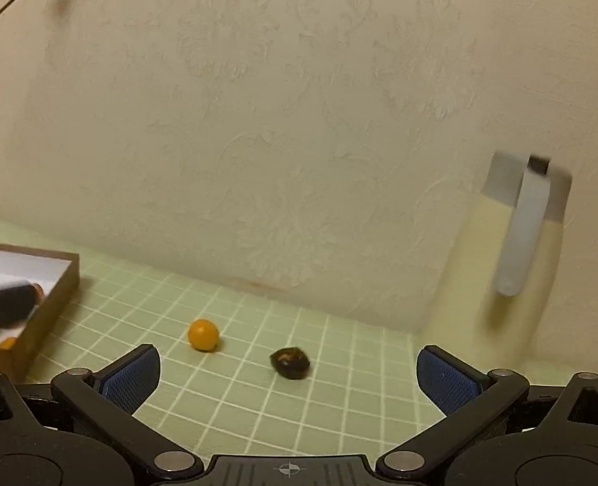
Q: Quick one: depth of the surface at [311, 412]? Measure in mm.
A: 343
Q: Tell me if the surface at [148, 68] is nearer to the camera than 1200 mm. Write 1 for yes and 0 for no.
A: 1
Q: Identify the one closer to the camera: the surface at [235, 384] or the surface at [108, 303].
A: surface at [235, 384]
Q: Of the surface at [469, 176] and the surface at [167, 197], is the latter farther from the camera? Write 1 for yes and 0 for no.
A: 1
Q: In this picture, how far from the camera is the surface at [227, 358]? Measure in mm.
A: 396
